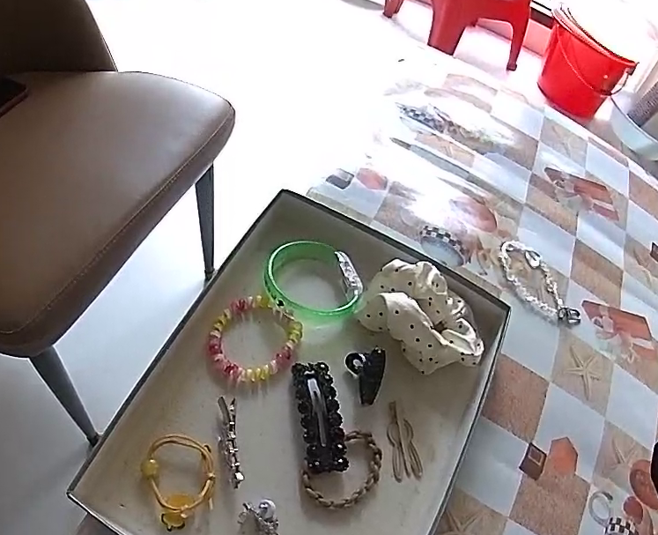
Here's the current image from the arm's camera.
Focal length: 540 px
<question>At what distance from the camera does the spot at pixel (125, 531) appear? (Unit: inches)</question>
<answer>Around 11.0 in</answer>
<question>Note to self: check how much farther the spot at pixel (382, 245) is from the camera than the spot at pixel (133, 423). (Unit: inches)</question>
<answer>Around 4.6 in</answer>
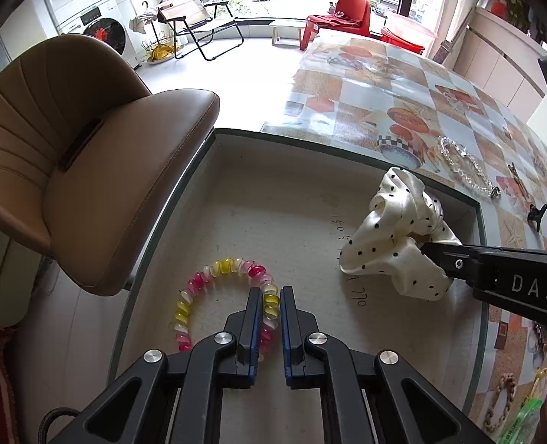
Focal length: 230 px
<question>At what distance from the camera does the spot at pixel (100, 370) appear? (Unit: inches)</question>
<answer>Around 21.5 in</answer>
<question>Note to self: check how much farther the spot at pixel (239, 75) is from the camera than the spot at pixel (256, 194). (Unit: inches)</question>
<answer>Around 42.2 in</answer>
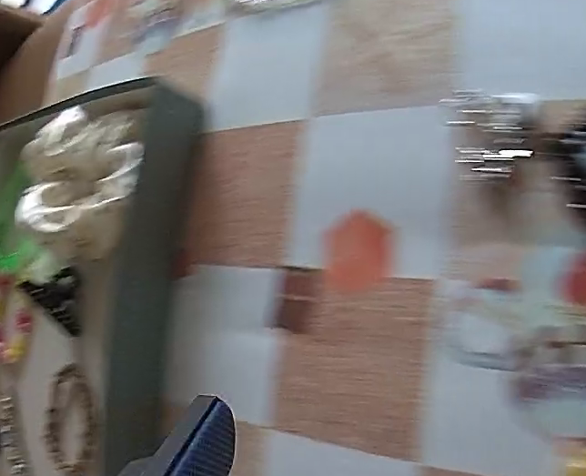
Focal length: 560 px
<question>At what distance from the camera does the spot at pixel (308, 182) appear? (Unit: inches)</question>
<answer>Around 8.9 in</answer>
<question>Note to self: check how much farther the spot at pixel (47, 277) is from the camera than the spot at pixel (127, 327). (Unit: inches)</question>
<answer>Around 3.5 in</answer>
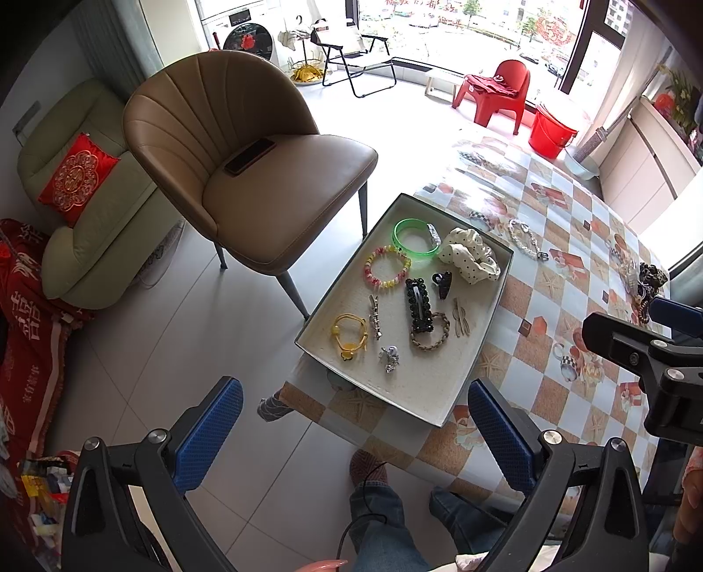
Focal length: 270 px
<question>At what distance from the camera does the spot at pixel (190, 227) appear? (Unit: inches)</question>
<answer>Around 45.7 in</answer>
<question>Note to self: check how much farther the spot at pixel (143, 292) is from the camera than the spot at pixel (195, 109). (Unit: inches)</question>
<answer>Around 19.2 in</answer>
